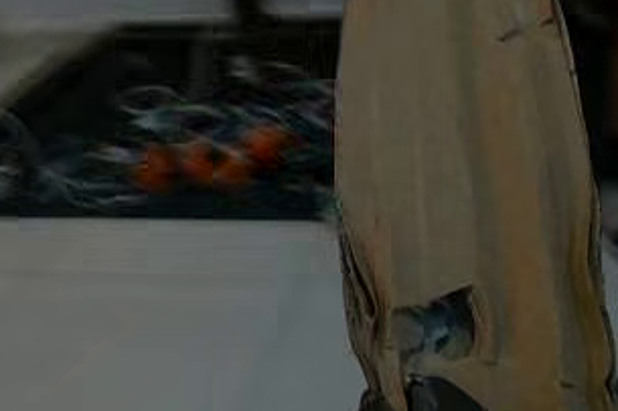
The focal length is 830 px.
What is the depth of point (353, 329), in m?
0.135
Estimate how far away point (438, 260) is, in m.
0.130
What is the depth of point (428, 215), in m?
0.134
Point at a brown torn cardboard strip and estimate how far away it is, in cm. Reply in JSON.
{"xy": [467, 189], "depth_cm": 13.5}
